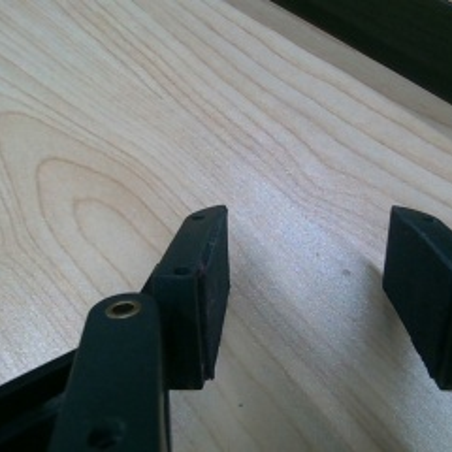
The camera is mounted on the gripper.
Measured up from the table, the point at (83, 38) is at 0 mm.
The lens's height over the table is 102 mm.
